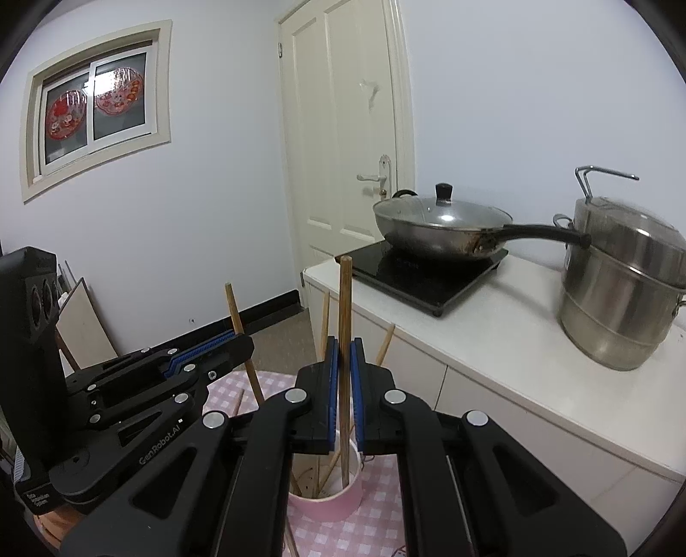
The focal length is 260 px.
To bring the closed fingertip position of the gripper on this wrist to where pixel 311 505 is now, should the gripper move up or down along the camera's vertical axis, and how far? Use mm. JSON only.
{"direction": "down", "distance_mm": 149}

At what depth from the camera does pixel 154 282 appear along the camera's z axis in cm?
128.9

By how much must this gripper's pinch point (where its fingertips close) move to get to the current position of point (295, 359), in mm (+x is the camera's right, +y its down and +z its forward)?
(-266, 416, 1312)

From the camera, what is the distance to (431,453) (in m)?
0.05

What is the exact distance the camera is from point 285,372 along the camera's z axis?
1344mm

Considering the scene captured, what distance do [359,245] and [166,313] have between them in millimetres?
1245

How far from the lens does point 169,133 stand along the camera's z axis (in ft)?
3.50

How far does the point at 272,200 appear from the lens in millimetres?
1599

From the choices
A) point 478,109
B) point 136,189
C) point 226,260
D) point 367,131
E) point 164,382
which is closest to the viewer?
point 164,382

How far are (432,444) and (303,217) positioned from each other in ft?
5.18

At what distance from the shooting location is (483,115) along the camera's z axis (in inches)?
22.46

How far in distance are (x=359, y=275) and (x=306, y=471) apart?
0.38 m

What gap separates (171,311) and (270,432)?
1.71 metres

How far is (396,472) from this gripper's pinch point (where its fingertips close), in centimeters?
24.7

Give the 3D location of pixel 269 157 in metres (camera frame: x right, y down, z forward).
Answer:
(-0.454, -0.758, 1.478)

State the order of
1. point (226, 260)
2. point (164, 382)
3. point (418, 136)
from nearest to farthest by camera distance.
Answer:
point (164, 382), point (418, 136), point (226, 260)

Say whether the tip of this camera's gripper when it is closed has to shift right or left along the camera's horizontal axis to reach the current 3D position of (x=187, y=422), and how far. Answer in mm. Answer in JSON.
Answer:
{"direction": "left", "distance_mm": 67}

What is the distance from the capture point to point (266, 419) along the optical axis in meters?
0.07

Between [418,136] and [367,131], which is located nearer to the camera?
[418,136]

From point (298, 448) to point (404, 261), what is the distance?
519 millimetres

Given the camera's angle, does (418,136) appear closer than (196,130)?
Yes

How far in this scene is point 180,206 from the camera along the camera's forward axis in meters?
1.26

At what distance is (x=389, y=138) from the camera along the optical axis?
33.98 inches

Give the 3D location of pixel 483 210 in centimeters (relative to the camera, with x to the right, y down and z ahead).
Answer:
(34.0, -16.6, 55.7)

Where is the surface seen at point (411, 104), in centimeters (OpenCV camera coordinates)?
(23.4, -59.5, 73.7)

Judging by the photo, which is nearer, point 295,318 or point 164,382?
point 164,382

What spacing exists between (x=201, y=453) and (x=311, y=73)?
147.6cm
